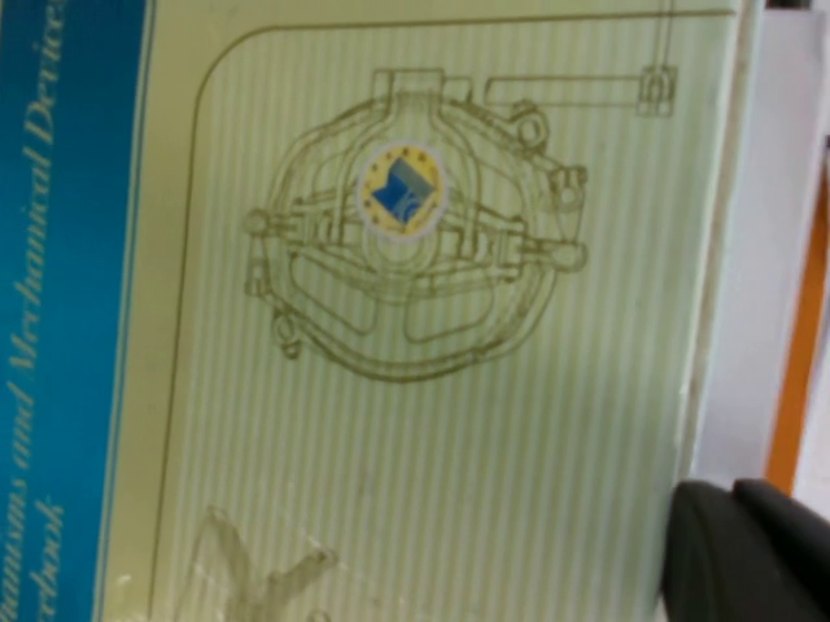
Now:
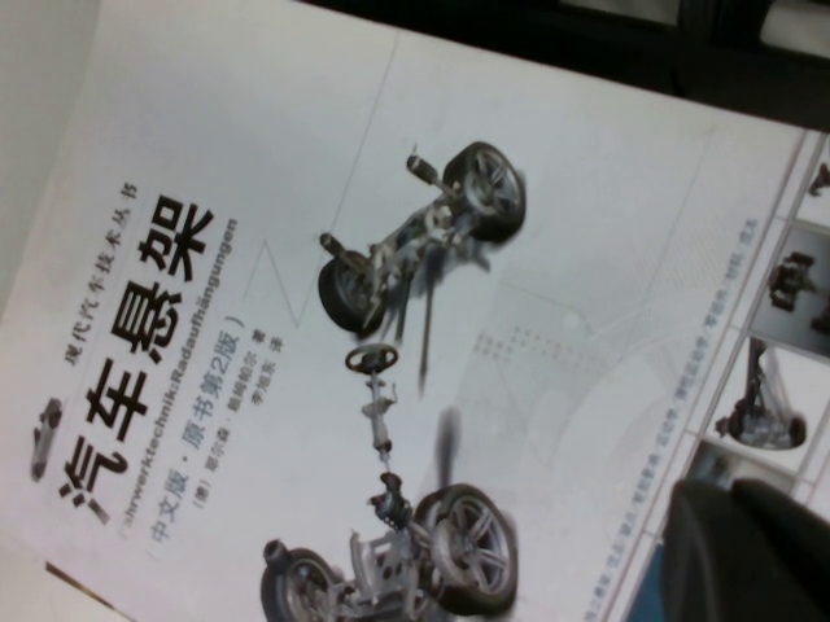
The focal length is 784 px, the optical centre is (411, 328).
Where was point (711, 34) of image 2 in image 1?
out of view
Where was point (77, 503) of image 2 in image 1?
out of view
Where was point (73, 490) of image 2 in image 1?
out of view
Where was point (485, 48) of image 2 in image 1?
out of view
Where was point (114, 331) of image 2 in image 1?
out of view
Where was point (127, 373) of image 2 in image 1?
out of view
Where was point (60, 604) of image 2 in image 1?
out of view
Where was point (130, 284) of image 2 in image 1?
out of view
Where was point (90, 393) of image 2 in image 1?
out of view
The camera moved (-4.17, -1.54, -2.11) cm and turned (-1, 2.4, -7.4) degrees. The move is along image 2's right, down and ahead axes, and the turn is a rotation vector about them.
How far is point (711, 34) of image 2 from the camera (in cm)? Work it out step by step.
In image 1: out of view, so can't triangulate
Depth by eye ≈ 19.0 cm
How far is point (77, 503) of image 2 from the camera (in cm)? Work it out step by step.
In image 1: out of view, so can't triangulate
Depth by eye ≈ 24.8 cm
